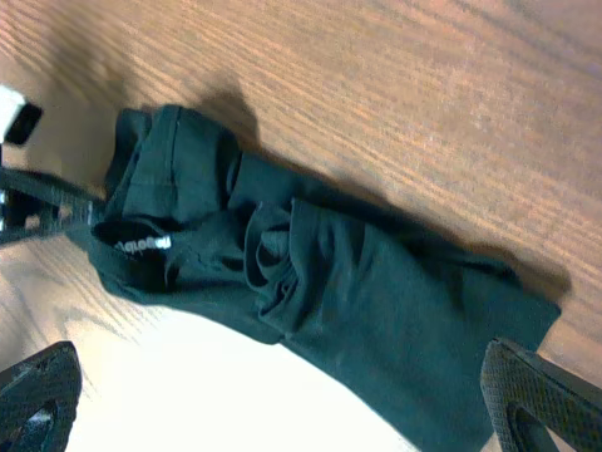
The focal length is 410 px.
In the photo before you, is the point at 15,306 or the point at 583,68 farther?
the point at 15,306

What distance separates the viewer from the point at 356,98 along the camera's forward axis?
32.8 cm

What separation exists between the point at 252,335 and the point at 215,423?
0.334 ft

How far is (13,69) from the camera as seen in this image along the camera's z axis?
17.87 inches

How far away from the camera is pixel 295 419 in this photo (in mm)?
345

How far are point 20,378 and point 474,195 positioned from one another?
294 mm

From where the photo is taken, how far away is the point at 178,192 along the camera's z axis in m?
0.327

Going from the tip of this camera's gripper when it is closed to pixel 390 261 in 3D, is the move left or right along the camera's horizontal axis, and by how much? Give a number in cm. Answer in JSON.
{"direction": "right", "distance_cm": 6.7}

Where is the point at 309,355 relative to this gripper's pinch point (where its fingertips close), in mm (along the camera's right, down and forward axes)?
(11, 64, 213)

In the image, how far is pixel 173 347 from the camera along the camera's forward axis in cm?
38.3

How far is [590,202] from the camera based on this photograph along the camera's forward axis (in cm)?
27.9

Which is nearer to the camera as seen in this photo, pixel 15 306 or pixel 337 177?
pixel 337 177

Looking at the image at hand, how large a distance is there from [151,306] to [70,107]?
23.4 centimetres

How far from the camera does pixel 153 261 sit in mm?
336

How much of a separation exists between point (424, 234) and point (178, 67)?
27.1 cm

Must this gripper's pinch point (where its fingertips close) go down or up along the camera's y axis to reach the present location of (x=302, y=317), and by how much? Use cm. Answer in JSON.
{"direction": "down", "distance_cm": 3.0}

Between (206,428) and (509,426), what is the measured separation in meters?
0.348

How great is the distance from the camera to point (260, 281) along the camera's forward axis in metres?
0.290

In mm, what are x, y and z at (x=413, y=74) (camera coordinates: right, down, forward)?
(85, -116, 315)

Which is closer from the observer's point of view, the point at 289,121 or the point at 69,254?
the point at 289,121

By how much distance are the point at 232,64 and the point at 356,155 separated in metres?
0.143

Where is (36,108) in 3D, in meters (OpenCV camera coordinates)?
(-0.235, -0.104, 0.346)

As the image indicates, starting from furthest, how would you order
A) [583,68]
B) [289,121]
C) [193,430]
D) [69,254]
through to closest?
[69,254], [193,430], [289,121], [583,68]

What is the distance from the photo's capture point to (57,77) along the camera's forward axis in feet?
1.417

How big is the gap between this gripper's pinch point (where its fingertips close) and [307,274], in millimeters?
187

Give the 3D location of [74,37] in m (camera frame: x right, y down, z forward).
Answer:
(-0.246, -0.205, 0.424)

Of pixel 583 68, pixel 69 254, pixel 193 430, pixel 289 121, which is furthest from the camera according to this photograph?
pixel 69 254
